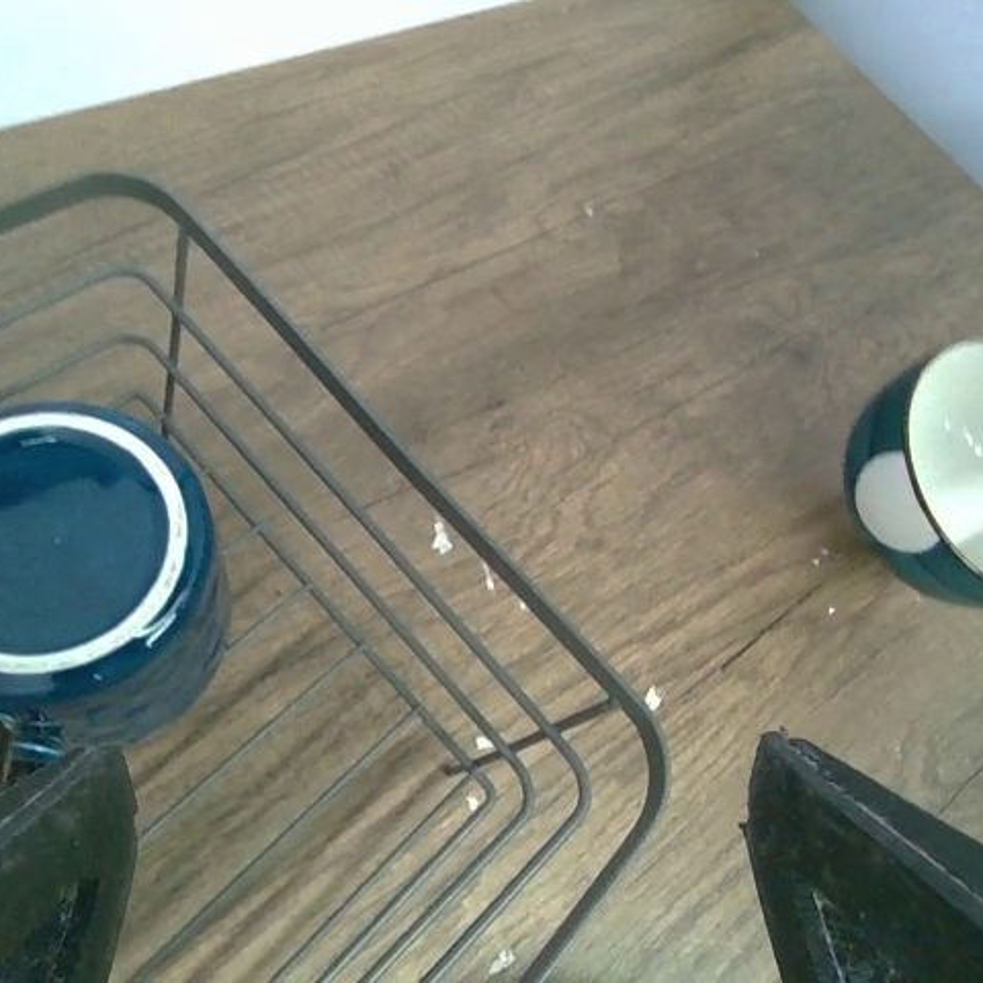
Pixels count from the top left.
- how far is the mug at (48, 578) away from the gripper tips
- Looks like 14.4cm.
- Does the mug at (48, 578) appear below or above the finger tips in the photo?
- The mug at (48, 578) appears above the finger tips in the photo.
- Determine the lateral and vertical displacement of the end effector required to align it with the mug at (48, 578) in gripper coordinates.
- Shift 9.8cm to the left and 3.1cm down.
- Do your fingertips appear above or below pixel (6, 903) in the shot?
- In the shot, the fingertips are above pixel (6, 903).
